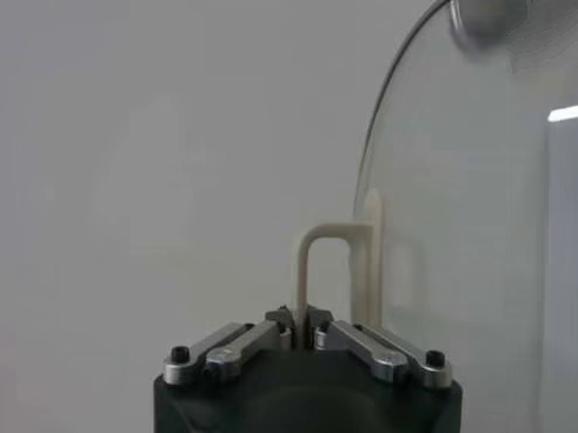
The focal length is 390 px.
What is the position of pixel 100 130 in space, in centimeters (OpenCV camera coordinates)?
(-31.2, -14.3, 63.2)

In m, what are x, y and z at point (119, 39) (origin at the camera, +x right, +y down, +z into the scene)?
(-0.276, -0.288, 0.622)

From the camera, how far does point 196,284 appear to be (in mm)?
616

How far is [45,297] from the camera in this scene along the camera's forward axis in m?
0.652

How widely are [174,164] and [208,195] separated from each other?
7.6 cm

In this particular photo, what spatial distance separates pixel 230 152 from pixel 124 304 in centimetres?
30.4

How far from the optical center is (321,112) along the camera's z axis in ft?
1.929

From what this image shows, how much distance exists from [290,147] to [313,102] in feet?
0.249

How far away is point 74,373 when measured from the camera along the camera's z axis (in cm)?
64.7

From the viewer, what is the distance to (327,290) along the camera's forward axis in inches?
23.70

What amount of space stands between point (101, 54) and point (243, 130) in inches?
10.69

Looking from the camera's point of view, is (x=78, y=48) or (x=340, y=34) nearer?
(x=340, y=34)

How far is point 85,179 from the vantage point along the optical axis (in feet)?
2.096

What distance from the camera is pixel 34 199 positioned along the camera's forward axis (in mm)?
653

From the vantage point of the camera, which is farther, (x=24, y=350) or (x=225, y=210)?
(x=24, y=350)

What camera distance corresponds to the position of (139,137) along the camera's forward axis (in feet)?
2.046
